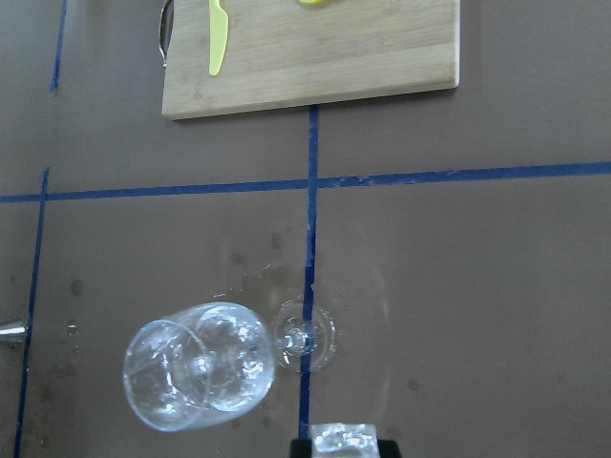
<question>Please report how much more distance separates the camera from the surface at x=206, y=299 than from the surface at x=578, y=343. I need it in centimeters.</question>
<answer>13.8 cm.</answer>
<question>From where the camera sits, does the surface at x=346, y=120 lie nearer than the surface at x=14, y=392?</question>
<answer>Yep.</answer>
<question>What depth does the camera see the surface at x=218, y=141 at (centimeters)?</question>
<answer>50.2 cm.</answer>
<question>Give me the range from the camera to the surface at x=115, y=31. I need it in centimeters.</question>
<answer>59.2 cm.</answer>
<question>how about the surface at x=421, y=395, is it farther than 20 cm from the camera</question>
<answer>Yep.</answer>
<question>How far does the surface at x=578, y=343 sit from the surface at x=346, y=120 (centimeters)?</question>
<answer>28.2 cm.</answer>
